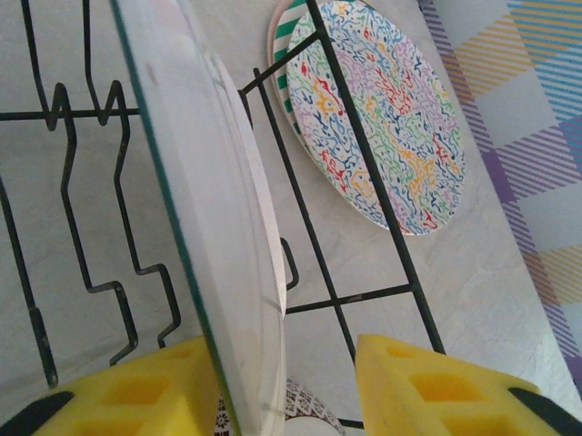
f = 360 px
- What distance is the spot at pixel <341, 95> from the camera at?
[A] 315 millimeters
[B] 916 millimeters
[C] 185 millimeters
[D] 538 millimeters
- C
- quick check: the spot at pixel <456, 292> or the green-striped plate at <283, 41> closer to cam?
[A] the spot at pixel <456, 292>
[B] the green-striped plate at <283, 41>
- B
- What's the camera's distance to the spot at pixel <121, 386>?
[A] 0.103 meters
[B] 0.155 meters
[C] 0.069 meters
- C
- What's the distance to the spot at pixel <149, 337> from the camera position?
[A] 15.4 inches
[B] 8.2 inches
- B
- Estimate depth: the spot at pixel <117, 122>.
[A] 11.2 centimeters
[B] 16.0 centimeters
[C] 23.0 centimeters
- C
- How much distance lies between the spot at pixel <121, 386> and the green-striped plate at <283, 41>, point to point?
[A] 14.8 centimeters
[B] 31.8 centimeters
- B
